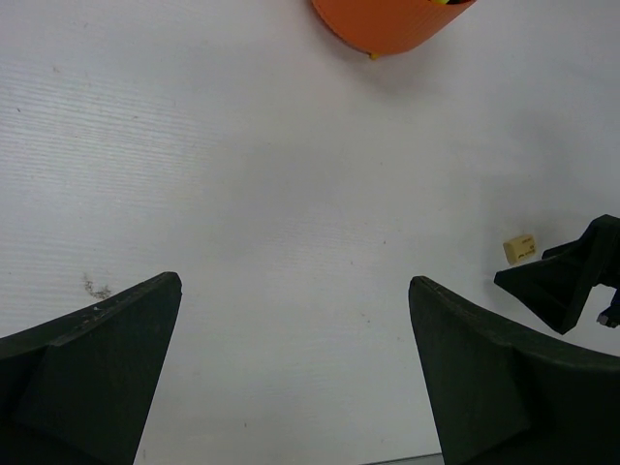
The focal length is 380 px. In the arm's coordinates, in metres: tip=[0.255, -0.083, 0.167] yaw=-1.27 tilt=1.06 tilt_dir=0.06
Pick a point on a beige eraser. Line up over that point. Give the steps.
Beige eraser: pixel (519, 247)
Spot straight below the gripper: (219, 284)
Gap right in the picture: about 0.311 m
Gap up in the picture: about 0.042 m
Picture right, in the arm's axes = (cos(yaw), sin(yaw)) = (cos(-1.27), sin(-1.27)) = (0.296, -0.955)
Picture up, in the arm's axes = (-sin(yaw), cos(yaw)) = (0.955, 0.296)
Move = gap right * picture right + gap up * picture up = 0.311 * (0.296, -0.955) + 0.042 * (0.955, 0.296) = (0.132, -0.285) m
New position = tip + move = (0.255, -0.083) + (0.132, -0.285) = (0.387, -0.368) m
Distance to move = sqrt(0.132^2 + (-0.285)^2) = 0.314 m
Already lined up (within 0.02 m)? 0.314 >= 0.02, so no
